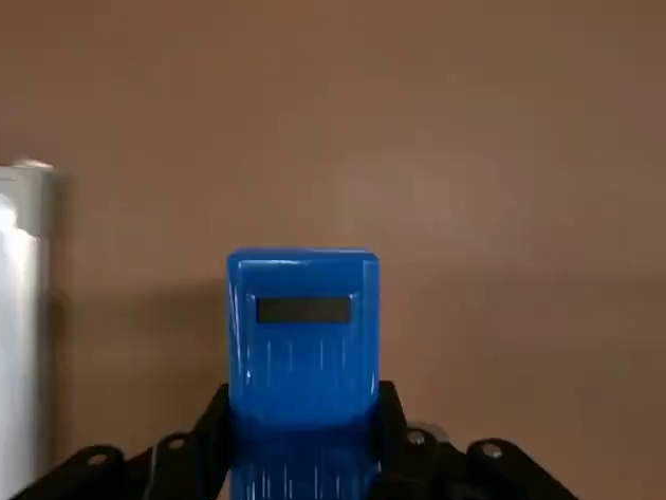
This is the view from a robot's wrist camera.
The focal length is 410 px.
Assess if point 37,394 is at a larger distance from the camera than the eraser at 301,335. -> yes
does point 460,279 sit further than 6 in away from the lens -> yes
What's the depth to point 565,179? In inches, please. Number only. -> 12.5
Is point 144,94 less than 6 in out from the lens? -> no
Estimate the real-world distance between the eraser at 301,335 and point 603,468. In inches, please. Number only. -> 12.7
